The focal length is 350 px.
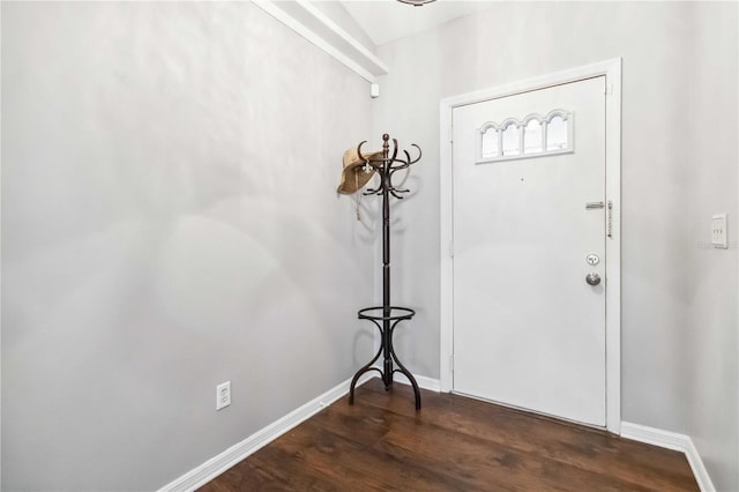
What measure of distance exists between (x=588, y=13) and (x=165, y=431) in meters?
3.03

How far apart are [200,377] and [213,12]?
169 centimetres

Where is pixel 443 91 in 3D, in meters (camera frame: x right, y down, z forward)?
(0.53, -1.10, 2.50)

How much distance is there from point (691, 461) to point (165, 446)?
243 centimetres

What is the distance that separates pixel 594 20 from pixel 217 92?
211 cm

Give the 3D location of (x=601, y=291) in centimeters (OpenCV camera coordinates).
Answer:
(132, 26, 201)

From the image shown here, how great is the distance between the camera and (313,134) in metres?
2.25

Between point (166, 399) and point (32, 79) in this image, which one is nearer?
point (32, 79)

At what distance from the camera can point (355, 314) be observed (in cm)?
262

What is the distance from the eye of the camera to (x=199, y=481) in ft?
5.14

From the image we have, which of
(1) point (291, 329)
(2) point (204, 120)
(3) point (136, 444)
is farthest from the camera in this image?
(1) point (291, 329)

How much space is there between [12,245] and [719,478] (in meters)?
2.61

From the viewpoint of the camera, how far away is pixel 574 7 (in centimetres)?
206

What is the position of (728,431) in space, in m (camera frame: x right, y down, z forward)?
(1.31, 0.68, 1.29)

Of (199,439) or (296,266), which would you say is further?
(296,266)

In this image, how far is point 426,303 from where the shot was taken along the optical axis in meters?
2.59

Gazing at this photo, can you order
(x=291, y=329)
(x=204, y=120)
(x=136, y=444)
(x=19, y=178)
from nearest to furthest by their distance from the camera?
(x=19, y=178) → (x=136, y=444) → (x=204, y=120) → (x=291, y=329)

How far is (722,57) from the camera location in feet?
4.59

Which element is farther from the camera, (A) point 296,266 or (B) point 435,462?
(A) point 296,266

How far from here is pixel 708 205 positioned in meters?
1.53

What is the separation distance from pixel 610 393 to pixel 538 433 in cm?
47

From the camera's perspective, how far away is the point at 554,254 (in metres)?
2.13

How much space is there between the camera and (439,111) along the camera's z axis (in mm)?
2518
